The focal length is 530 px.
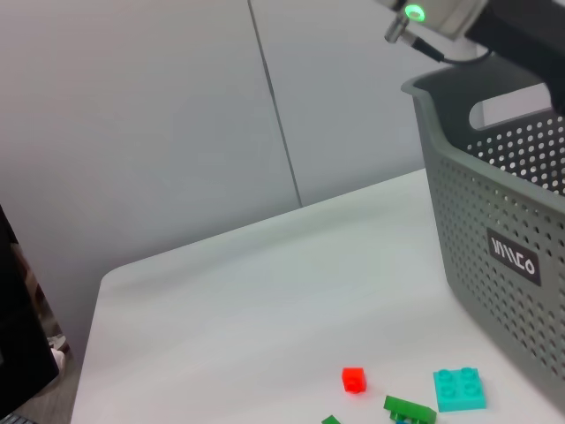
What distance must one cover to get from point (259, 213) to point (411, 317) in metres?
0.379

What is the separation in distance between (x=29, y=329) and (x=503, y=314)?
0.594 metres

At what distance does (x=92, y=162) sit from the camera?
2.424 feet

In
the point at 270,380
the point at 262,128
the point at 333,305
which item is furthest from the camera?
the point at 262,128

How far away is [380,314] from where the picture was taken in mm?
496

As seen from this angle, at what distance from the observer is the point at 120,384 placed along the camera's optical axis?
50.1 cm

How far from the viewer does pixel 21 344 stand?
2.301ft

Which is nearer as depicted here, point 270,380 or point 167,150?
point 270,380

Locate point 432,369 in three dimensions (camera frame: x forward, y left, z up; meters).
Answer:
(0.414, -0.111, -0.119)

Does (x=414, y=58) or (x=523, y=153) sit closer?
(x=523, y=153)

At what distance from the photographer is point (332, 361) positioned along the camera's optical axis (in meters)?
0.452

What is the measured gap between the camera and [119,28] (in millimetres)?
691

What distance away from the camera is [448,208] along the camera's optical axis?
42.9cm

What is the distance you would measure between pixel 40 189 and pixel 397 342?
534mm

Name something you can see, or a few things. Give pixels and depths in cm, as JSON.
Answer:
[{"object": "red block", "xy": [353, 379], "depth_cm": 40.7}, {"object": "teal plate", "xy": [458, 389], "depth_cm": 37.7}, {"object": "bin", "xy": [494, 194], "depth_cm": 33.8}]

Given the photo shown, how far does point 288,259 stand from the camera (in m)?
0.647

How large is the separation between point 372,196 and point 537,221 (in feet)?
1.529

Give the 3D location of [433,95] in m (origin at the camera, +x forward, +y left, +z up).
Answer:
(0.472, -0.128, 0.104)
